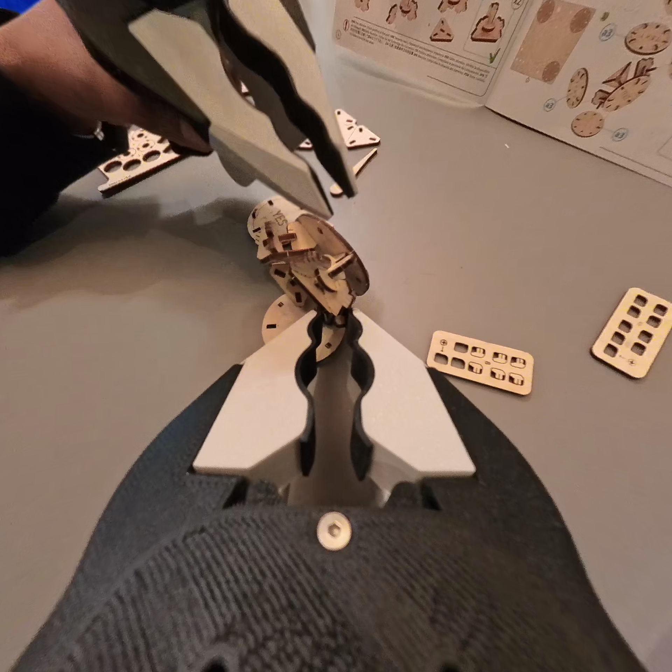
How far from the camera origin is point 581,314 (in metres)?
0.165

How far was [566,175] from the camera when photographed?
207 millimetres

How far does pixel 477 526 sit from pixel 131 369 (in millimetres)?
205

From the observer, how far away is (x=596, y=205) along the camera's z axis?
0.194 meters

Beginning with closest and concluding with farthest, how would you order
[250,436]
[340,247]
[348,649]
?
[348,649] → [250,436] → [340,247]

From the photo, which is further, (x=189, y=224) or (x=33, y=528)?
(x=189, y=224)

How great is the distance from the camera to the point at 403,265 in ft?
0.630

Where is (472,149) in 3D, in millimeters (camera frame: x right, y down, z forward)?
(111, -151, 230)

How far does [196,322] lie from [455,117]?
27.6 cm

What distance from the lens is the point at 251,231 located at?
216 mm

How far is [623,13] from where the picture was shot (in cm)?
17.5

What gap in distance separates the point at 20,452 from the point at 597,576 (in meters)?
0.304

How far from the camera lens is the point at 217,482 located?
0.061 metres

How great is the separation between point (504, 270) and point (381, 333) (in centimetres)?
12.2

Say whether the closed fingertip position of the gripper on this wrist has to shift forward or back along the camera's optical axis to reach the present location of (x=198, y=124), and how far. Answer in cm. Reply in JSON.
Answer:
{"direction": "back", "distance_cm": 3.4}

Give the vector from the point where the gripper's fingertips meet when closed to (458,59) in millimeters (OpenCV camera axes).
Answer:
(105, -222, 89)

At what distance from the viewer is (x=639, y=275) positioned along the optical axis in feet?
0.557

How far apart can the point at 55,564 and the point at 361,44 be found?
0.459 meters

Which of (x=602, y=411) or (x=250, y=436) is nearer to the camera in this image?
(x=250, y=436)

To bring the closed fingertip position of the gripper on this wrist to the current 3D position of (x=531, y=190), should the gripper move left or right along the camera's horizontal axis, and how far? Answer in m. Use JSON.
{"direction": "right", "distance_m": 0.142}

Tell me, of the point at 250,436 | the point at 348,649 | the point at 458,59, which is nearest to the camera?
the point at 348,649

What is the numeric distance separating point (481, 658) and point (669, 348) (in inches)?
7.85

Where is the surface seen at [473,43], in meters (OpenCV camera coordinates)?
(0.112, -0.239, 0.230)

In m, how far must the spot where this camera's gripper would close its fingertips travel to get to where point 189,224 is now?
0.162

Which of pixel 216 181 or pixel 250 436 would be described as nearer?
pixel 250 436

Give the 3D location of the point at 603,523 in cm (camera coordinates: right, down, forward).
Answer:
(11.9, 8.3, 12.5)

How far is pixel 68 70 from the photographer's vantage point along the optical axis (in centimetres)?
14.8
